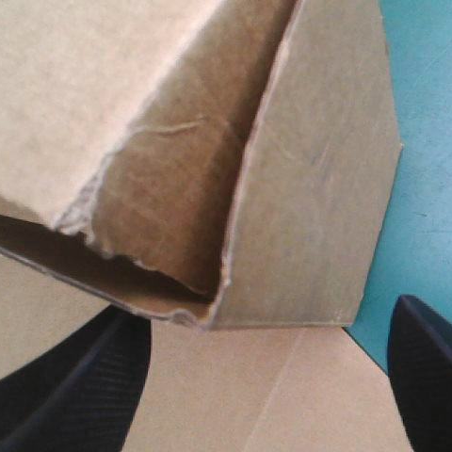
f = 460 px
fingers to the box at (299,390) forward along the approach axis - 10.4 cm
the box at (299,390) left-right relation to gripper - Right
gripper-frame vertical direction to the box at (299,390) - Down
